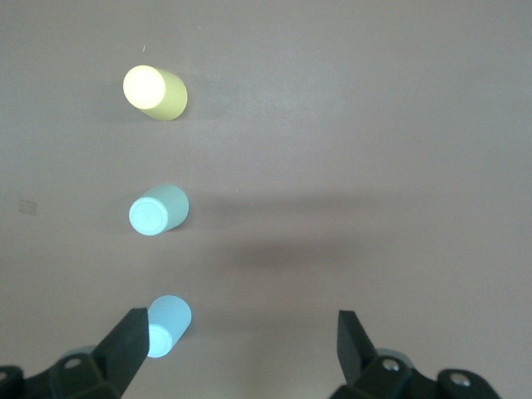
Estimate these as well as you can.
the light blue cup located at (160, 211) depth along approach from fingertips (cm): 29
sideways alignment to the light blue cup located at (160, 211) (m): left by 0.14
